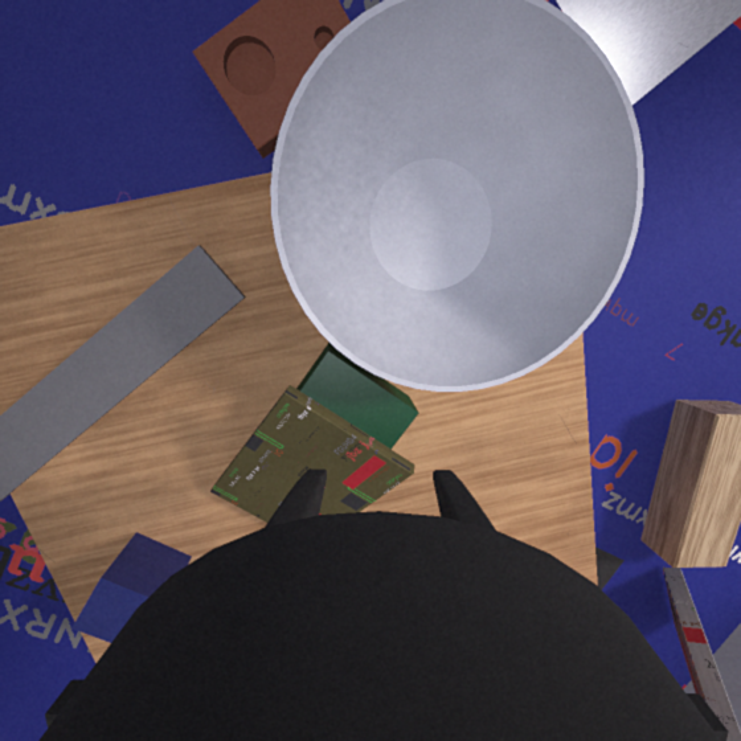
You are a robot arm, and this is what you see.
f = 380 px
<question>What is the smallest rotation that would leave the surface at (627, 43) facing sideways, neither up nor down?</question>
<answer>67°</answer>
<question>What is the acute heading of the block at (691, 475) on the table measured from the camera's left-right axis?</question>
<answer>87°</answer>
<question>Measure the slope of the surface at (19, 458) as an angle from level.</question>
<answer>0°</answer>
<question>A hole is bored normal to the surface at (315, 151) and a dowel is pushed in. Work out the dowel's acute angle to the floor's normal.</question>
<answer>56°</answer>
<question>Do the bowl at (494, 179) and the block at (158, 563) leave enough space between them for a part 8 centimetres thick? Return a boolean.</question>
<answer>True</answer>
